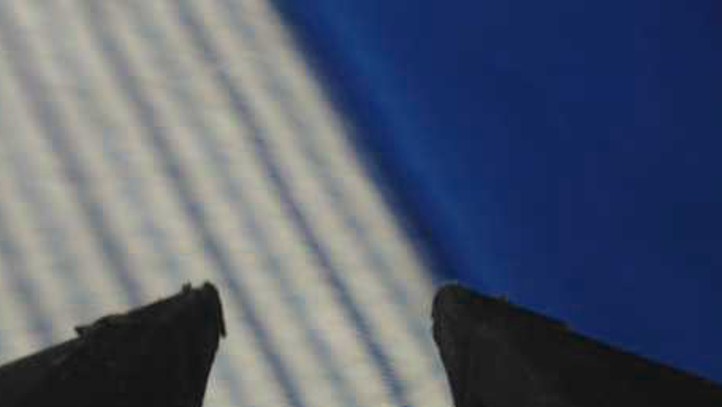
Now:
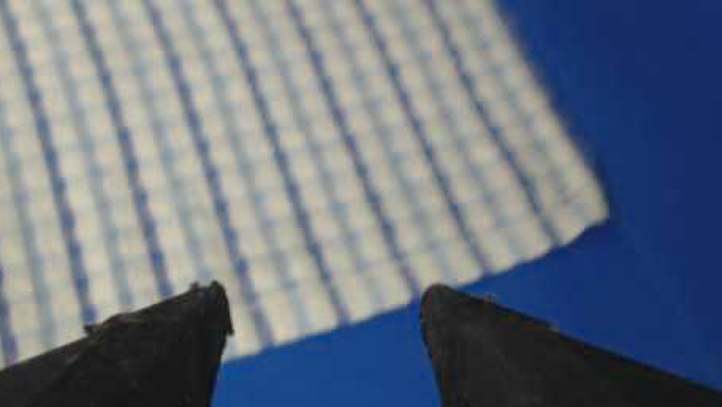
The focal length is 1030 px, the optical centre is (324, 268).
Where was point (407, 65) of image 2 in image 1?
[302, 168]
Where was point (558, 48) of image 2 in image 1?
[489, 115]
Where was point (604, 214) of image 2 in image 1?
hidden
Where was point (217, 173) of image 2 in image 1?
hidden
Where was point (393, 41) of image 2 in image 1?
[282, 136]
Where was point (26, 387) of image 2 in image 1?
on the gripper
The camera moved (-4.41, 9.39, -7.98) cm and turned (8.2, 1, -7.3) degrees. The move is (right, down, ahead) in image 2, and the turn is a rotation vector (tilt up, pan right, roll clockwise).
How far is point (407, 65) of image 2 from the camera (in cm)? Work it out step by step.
Match in image 1: (302, 168)
Lens distortion: small
With the camera's turn undone = (302, 168) rotated by (-8.2, -1, 7.3) degrees = (288, 312)
Disparity in y = 312 - 65 = 247 px
Pixels from centre = 312 - 268 = 44 px
Depth = (focal length * move down - pixels from centre * move ahead) / disparity = (1030 * 9.39 - 44 * (-7.98)) / 247 = (9671.7 - (-351.12)) / 247 = 10022.82 / 247 = 40.6 cm
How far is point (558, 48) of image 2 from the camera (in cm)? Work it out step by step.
Match in image 1: (489, 115)
Lens distortion: small
With the camera's turn undone = (489, 115) rotated by (-8.2, -1, 7.3) degrees = (478, 284)
Disparity in y = 284 - 48 = 236 px
Pixels from centre = 284 - 268 = 16 px
Depth = (focal length * move down - pixels from centre * move ahead) / disparity = (1030 * 9.39 - 16 * (-7.98)) / 236 = (9671.7 - (-127.68)) / 236 = 9799.38 / 236 = 41.5 cm
